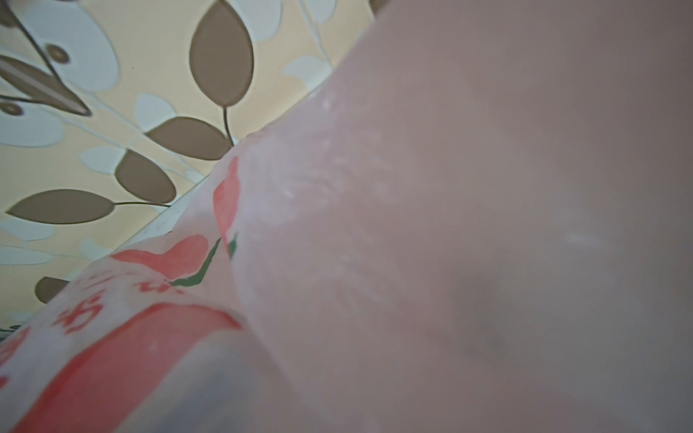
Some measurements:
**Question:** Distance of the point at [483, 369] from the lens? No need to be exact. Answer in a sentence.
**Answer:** The distance from the camera to the point at [483, 369] is 8 centimetres.

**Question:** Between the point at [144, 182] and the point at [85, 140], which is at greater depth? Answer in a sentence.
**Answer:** In this photo, of the point at [144, 182] and the point at [85, 140], the more distant one is the point at [144, 182].

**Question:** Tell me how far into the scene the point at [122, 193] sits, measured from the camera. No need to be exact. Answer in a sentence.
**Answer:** Along the camera's viewing axis, the point at [122, 193] is 38 centimetres out.

